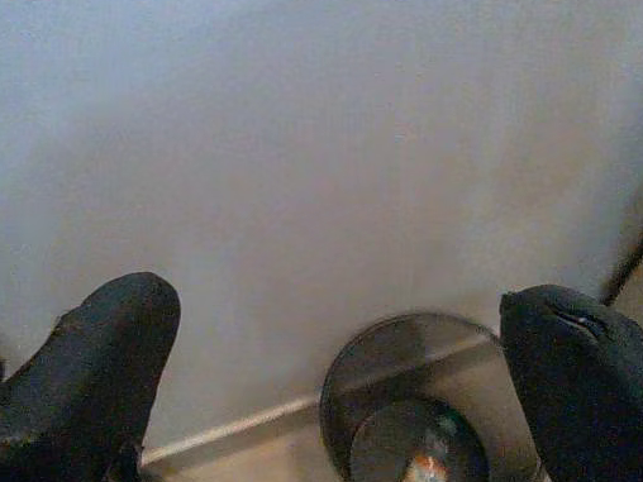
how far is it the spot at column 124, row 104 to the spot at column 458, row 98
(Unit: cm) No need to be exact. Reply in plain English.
The Euclidean distance from the spot at column 124, row 104 to the spot at column 458, row 98 measures 27cm.
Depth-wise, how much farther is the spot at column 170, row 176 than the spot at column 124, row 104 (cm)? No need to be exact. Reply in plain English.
Along the viewing axis, the spot at column 170, row 176 lies beyond the spot at column 124, row 104 by 6cm.
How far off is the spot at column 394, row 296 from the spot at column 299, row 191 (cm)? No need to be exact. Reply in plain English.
The actual distance between the spot at column 299, row 191 and the spot at column 394, row 296 is close to 24cm.
